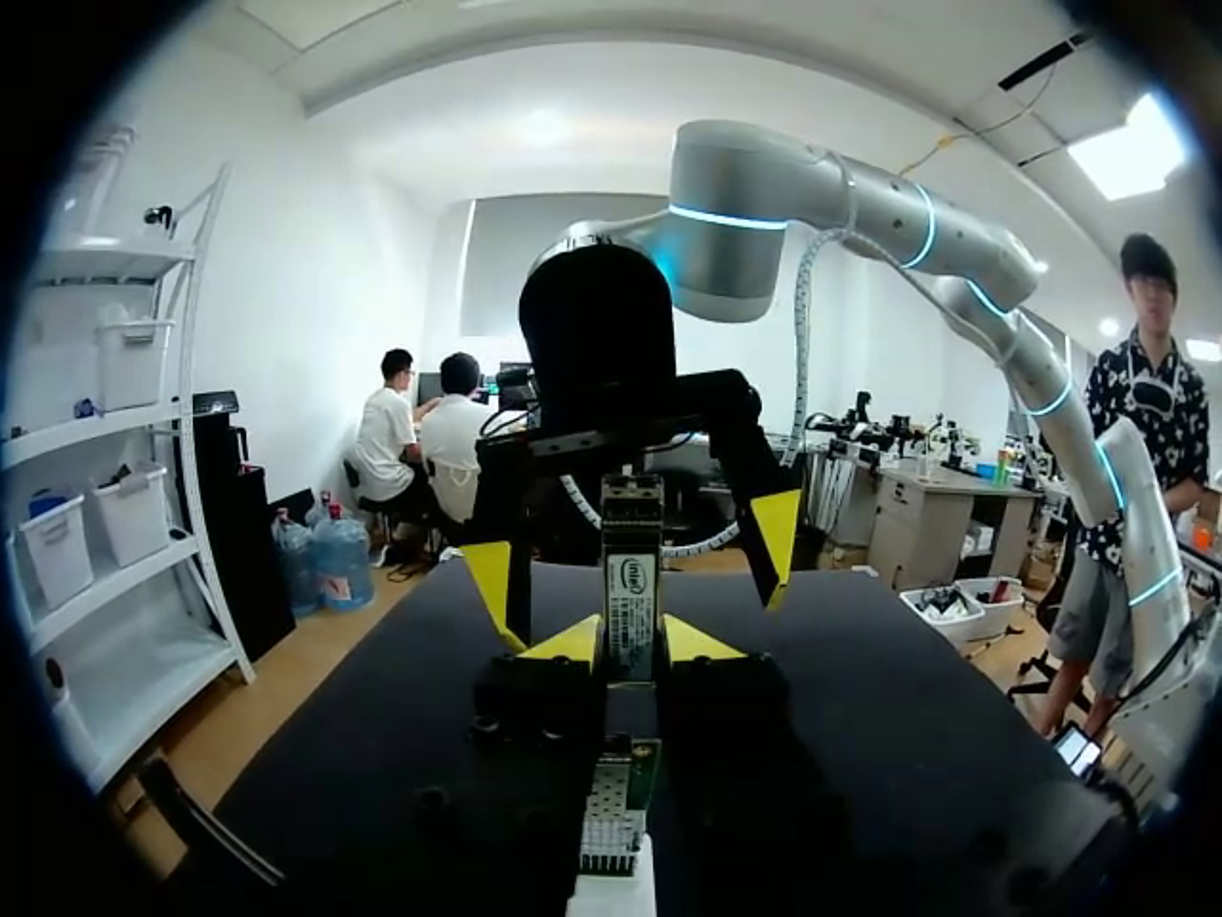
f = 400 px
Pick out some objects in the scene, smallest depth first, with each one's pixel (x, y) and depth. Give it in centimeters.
- blue water bottle: [340, 543], 142.0 cm
- gray desk: [919, 530], 146.8 cm
- office chair: [384, 511], 196.5 cm
- computer monitor: [428, 384], 283.6 cm

